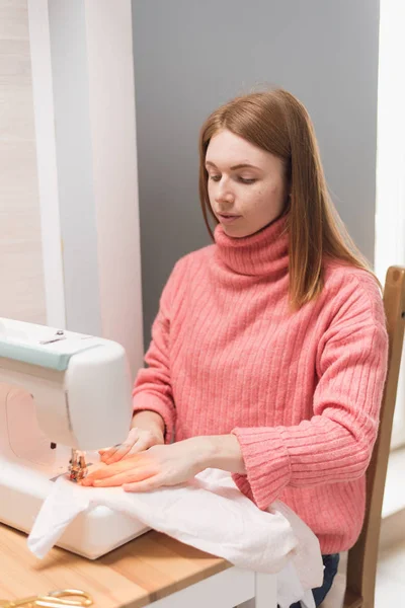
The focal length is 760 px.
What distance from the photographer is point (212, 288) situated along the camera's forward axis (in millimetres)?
1411

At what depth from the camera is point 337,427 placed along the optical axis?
1138 millimetres

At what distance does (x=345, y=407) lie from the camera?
1148 millimetres

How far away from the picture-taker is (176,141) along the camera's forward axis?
5.31ft

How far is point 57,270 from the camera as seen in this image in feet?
5.16

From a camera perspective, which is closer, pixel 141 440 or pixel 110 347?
pixel 110 347

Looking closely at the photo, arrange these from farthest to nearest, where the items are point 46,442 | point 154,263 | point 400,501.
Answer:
point 400,501 → point 154,263 → point 46,442

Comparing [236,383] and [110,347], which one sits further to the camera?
[236,383]

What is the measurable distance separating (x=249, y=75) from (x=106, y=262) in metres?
0.56

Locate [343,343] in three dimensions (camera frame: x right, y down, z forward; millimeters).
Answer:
(222, 61, 1191)

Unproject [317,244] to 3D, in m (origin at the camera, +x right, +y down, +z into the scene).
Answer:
(0.19, -0.10, 1.26)

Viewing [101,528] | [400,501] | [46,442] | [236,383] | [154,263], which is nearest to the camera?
[101,528]

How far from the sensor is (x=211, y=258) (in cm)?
144

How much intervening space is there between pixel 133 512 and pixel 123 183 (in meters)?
0.77

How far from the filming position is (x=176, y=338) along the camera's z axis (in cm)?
143

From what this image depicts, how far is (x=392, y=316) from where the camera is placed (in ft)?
4.33

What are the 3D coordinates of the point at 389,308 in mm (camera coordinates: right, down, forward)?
(327, 8, 1328)

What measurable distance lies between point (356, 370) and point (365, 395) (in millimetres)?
41

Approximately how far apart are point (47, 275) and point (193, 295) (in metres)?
0.33

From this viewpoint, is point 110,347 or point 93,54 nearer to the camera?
point 110,347

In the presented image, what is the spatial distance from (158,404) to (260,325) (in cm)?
25

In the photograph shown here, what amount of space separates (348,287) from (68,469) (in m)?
0.53

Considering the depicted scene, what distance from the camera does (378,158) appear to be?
7.72 ft
